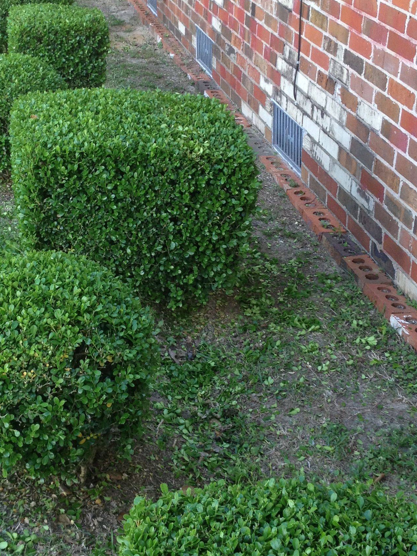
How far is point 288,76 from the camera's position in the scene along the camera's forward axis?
4.37 m

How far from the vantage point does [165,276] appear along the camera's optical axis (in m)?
3.21

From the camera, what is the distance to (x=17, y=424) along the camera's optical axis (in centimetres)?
223

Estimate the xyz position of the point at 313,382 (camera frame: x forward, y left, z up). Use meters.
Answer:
(3.00, -0.35, -0.35)

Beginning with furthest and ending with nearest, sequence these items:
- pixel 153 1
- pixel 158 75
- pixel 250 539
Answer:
pixel 153 1, pixel 158 75, pixel 250 539

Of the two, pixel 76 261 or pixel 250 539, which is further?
pixel 76 261

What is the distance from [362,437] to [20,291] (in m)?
1.14

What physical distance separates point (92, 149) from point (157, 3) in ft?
15.5

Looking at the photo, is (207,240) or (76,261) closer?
(76,261)

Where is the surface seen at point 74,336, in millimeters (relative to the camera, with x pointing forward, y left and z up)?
(2253, 347, -152)

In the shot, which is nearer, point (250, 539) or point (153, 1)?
point (250, 539)

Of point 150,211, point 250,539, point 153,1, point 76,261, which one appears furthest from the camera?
point 153,1

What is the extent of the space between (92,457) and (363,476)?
2.53 ft

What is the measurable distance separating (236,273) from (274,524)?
1.73 m

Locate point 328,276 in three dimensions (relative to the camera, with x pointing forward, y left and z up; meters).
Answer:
(3.62, -0.49, 0.01)

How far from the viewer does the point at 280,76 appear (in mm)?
4497

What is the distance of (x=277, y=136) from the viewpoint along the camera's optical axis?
469cm

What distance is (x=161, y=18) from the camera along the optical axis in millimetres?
7290

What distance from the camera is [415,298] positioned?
3297mm

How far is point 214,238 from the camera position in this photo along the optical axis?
3128 mm

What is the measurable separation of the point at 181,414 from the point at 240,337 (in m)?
0.52

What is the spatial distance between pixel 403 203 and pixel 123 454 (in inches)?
58.0

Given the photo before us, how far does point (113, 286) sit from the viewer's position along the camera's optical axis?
2529 millimetres
